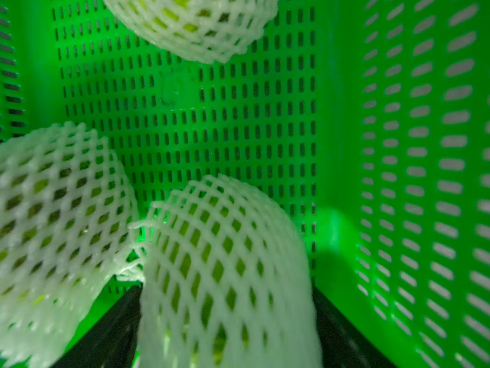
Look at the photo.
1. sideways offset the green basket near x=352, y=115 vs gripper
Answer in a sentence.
The side-to-side move that centers the gripper on the green basket near x=352, y=115 is 7.4 cm to the right.
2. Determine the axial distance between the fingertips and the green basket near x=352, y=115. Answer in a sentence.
To be level with the green basket near x=352, y=115, the gripper must still advance 5.4 cm.
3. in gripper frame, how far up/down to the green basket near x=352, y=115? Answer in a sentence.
For the arm to point straight at the green basket near x=352, y=115, its up/down shift in the gripper's own frame is 6.6 cm up.
